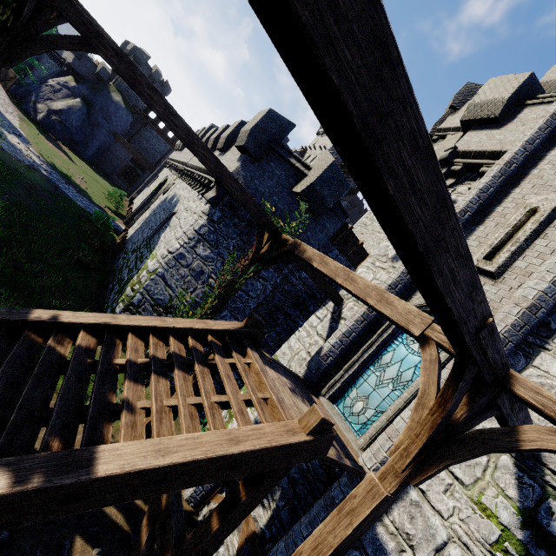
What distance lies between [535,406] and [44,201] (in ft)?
77.0

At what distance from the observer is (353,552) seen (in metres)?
5.63

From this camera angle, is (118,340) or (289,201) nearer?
(118,340)

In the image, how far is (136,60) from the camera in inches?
1623

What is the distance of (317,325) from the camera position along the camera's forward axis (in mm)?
9789

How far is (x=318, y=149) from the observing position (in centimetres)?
5650

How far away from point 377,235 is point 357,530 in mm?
14336

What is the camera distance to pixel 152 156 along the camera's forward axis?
5044cm

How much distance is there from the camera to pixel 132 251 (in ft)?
56.3

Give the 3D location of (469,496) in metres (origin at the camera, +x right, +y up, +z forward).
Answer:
(3.50, -4.00, 5.09)

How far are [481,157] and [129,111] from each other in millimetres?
49873

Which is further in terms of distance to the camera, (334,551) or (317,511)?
(317,511)

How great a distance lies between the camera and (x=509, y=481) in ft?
16.0

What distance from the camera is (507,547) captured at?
455 centimetres

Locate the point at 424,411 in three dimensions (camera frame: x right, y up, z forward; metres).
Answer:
(1.70, -1.55, 3.23)

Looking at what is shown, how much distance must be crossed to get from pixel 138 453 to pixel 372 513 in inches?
104

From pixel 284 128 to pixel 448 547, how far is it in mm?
13055

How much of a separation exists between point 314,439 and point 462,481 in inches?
135

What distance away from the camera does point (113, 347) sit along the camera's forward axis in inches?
198

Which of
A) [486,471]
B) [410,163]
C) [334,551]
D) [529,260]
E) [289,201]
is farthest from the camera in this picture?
[289,201]

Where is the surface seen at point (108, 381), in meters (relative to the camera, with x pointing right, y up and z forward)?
(-2.61, -1.60, 4.27)

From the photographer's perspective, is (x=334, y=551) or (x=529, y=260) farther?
(x=529, y=260)

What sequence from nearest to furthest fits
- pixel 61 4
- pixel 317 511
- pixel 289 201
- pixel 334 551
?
pixel 334 551
pixel 61 4
pixel 317 511
pixel 289 201
